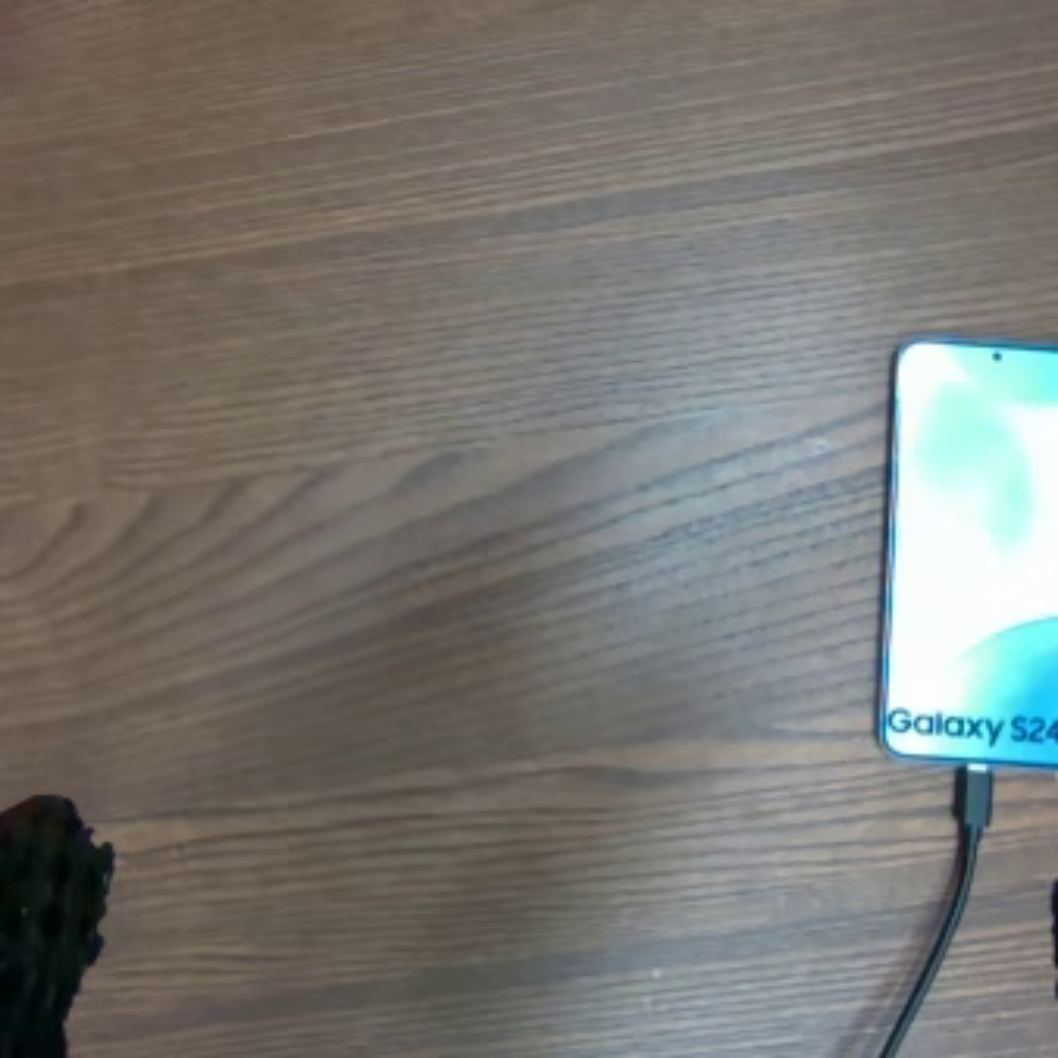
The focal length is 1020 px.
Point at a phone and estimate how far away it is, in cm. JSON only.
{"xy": [996, 399], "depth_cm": 38.6}
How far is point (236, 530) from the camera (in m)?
0.392
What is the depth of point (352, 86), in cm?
40.8
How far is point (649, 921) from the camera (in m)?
0.378
